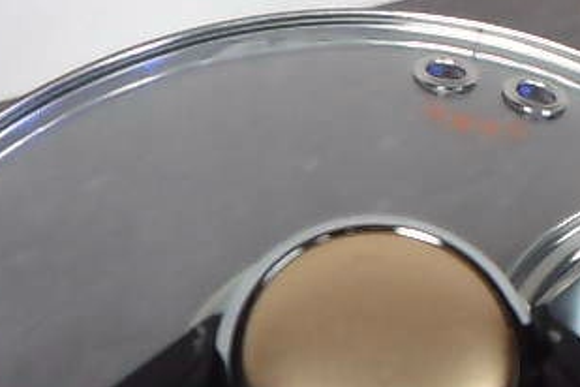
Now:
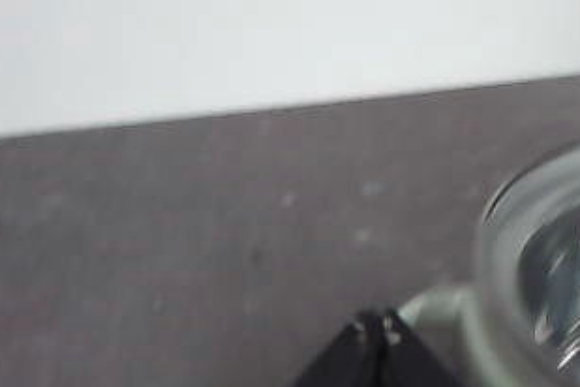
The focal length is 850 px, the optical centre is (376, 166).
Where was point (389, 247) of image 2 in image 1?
hidden
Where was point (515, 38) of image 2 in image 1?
out of view
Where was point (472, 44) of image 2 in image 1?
out of view
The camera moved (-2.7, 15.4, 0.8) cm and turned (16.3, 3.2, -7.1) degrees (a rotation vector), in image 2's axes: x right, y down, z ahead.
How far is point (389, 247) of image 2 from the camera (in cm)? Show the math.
Same point in image 1: hidden, so can't triangulate
Depth by eye ≈ 59.3 cm
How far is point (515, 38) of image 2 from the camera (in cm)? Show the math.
Same point in image 1: out of view, so can't triangulate
Depth by eye ≈ 87.1 cm
